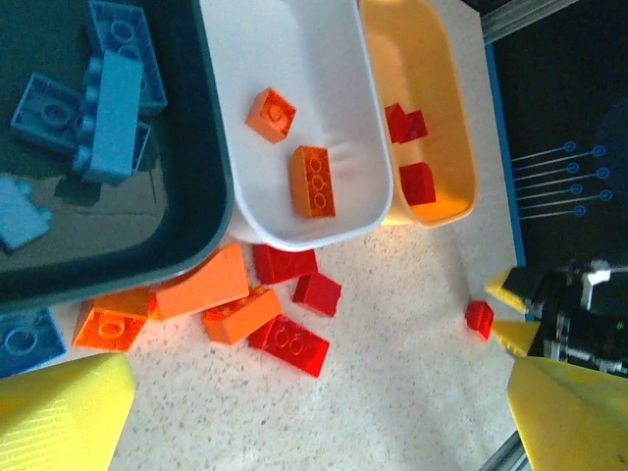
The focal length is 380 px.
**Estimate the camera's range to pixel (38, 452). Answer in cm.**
6.5 centimetres.

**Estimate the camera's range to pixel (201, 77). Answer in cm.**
22.7 centimetres.

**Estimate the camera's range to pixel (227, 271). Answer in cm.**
26.1 centimetres.

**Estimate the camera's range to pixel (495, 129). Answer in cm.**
66.6 centimetres.

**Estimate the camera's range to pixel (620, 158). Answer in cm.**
59.8 centimetres.

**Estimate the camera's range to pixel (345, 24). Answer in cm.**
33.8 centimetres.

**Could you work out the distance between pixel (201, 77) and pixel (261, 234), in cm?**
10.1 centimetres.

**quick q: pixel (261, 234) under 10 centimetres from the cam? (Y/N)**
N.

